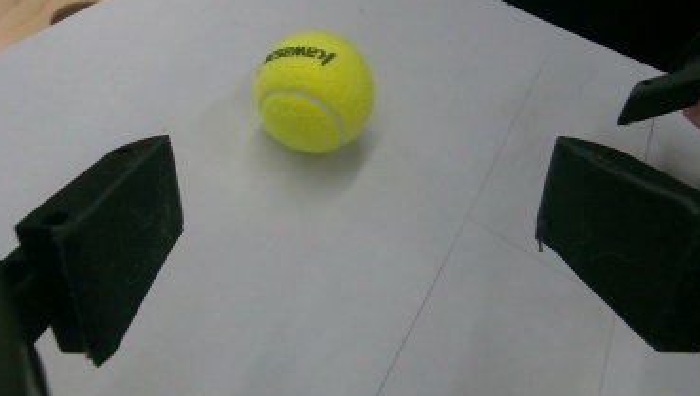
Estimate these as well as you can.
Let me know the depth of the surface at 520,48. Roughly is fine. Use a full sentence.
The surface at 520,48 has a depth from the camera of 36 cm.
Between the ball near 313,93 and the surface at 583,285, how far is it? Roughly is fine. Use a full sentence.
The 3D distance between the surface at 583,285 and the ball near 313,93 comes to 18 cm.
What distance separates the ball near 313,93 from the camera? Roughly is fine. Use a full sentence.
Relative to the camera, the ball near 313,93 sits at a depth of 20 cm.
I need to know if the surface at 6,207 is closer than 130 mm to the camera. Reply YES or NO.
NO
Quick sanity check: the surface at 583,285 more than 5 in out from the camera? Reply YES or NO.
YES
